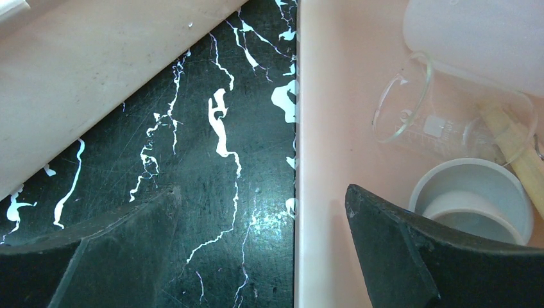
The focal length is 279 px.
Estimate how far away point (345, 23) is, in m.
0.210
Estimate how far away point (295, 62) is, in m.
0.213
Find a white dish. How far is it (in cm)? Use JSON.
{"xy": [472, 196], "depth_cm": 15.5}
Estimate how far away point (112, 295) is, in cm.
8.5
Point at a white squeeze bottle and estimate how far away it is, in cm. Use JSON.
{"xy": [475, 32], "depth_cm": 20.5}
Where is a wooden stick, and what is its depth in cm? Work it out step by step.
Position in the image: (516, 148)
Edge pixels: (509, 163), (534, 149)
Apparent size = √((534 − 509)² + (163 − 149)²) = 29 px
Real size ≈ 1.8 cm
Depth = focal length × real size ÷ apparent size = 279 × 1.8 ÷ 29 = 17.3 cm
